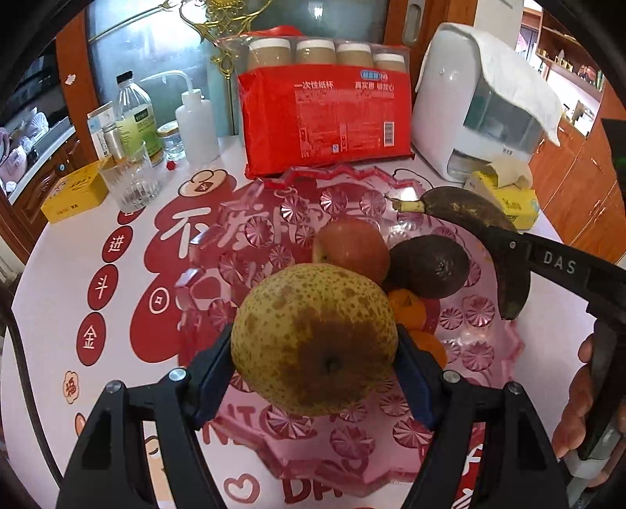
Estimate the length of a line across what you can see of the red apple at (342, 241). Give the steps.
True size: about 6.5 cm
Edge pixels: (317, 232), (389, 258)
Apparent size = sqrt((389 - 317)^2 + (258 - 232)^2) = 77 px
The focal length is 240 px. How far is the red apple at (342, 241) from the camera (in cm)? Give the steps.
Distance = focal length * true size / apparent size = 240 * 6.5 / 77 = 20.3 cm
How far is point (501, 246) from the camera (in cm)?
14.0
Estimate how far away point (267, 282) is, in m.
0.092
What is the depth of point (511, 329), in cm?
14.0
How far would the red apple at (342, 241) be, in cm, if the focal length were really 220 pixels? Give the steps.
Distance = focal length * true size / apparent size = 220 * 6.5 / 77 = 18.6 cm
